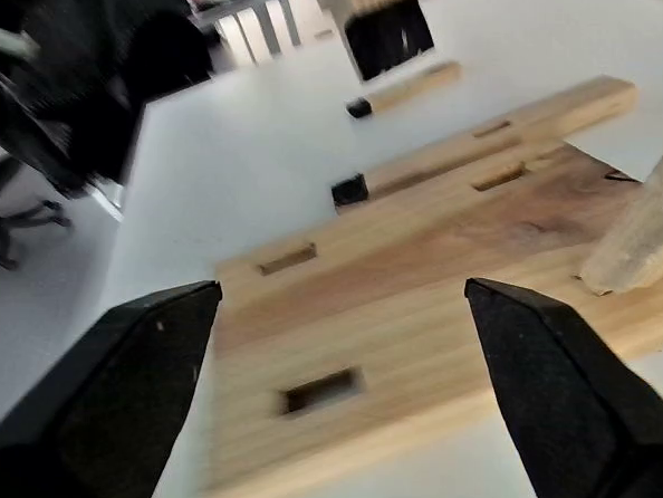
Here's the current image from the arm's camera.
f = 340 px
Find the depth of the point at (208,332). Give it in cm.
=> About 9.3 cm.
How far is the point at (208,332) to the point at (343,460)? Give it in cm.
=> Somewhere around 8.4 cm.
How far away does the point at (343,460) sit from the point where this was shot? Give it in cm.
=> Estimated at 13.2 cm.
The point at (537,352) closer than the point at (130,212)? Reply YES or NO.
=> YES.
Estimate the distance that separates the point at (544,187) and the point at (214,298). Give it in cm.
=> About 19.8 cm apart.
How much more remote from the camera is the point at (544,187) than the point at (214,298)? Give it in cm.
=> Close to 10.6 cm.
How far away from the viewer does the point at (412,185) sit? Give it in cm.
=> That's 24.9 cm.
